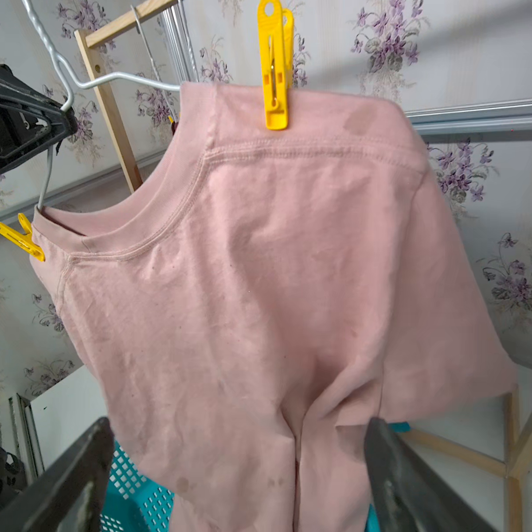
Operator: Determine the left-right offset of the yellow clothespin located at (x=20, y=239) from the fingertips.
(A) left: 23 cm
(B) right: 23 cm
Robot: (A) left: 23 cm
Operator: After going 9.6 cm forward, am I still short of the yellow clothespin located at (x=20, y=239)?
(A) Yes
(B) No
Robot: (A) Yes
Operator: How far apart are the fingertips and the dusty pink cloth t-shirt located at (x=268, y=302)?
(A) 7 cm
(B) 29 cm
(C) 14 cm
(D) 60 cm
Robot: (C) 14 cm
